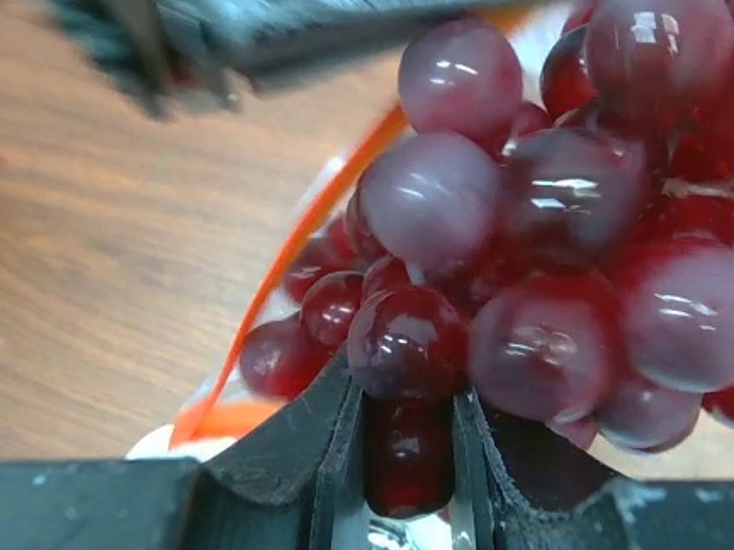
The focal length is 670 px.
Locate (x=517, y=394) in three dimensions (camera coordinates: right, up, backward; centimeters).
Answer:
(2.3, -1.8, -10.0)

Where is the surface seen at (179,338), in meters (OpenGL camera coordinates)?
(-0.113, -0.039, -0.415)

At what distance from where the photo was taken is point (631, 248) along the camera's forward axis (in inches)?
4.09

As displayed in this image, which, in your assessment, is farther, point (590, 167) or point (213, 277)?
point (213, 277)

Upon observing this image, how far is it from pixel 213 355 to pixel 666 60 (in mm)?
348

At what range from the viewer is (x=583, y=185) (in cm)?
9.8

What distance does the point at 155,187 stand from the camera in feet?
1.455

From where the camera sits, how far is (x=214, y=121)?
1.458 feet

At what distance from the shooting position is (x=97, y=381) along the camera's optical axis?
422 millimetres

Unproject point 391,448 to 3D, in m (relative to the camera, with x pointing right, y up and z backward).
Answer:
(0.004, -0.029, -0.113)

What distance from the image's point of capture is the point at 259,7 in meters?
0.084

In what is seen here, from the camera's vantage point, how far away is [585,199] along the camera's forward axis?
0.323ft

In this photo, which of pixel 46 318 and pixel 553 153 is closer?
pixel 553 153

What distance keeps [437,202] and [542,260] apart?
0.019 meters

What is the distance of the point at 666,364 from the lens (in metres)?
0.099

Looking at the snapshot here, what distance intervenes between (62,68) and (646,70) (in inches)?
18.75

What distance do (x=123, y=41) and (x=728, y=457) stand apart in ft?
1.132

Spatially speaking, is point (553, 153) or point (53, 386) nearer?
point (553, 153)

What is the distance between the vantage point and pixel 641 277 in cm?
10.0

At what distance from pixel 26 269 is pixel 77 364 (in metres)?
0.077

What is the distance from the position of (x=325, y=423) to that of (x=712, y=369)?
5.8 cm
